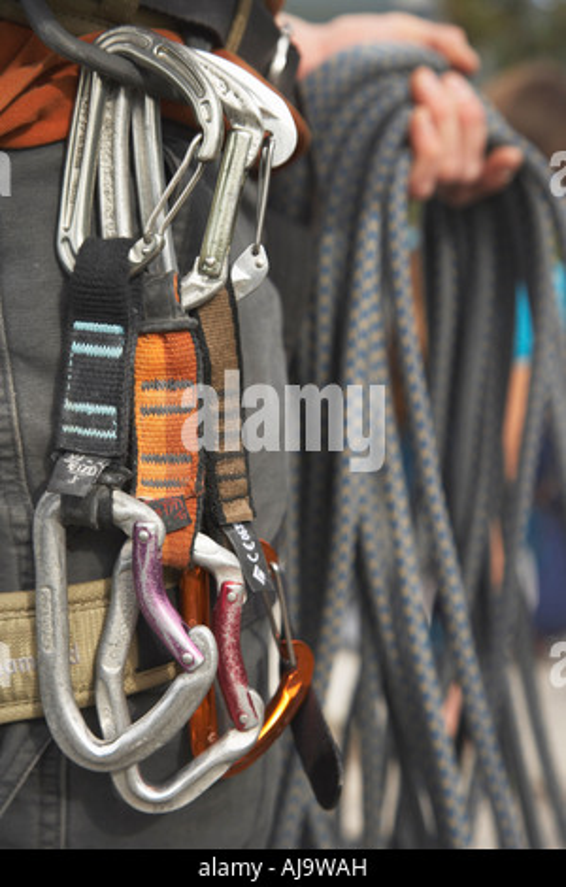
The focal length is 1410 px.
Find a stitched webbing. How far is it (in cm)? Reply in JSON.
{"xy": [168, 436], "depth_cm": 47.0}
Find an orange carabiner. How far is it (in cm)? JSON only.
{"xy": [289, 670], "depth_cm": 52.8}
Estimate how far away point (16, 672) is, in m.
0.476
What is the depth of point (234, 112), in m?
0.479
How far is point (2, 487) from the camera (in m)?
0.474
